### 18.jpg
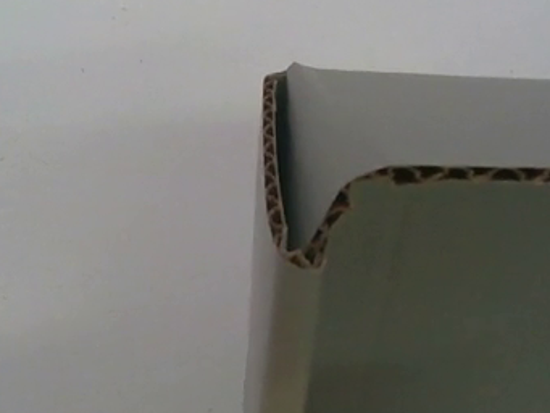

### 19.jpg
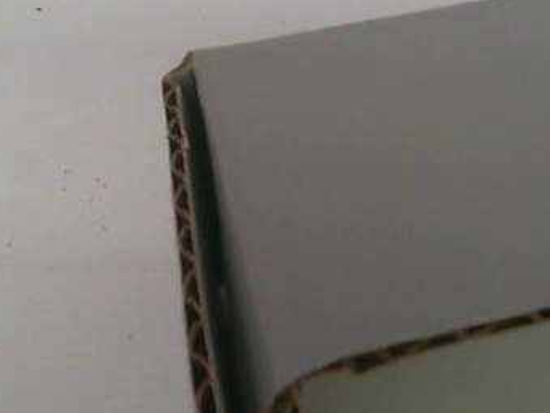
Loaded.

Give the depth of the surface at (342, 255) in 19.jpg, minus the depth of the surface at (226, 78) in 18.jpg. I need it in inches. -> -5.7
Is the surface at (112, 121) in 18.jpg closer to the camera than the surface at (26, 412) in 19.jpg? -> no
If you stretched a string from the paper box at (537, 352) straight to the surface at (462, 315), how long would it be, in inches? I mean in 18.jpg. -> 0.7
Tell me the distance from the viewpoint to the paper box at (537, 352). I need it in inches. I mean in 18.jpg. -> 4.3
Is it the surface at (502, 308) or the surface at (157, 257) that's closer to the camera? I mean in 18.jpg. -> surface at (502, 308)
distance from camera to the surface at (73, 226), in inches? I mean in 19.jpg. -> 7.2
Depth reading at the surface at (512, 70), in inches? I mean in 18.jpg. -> 10.1
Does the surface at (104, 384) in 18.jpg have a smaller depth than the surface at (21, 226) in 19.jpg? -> yes
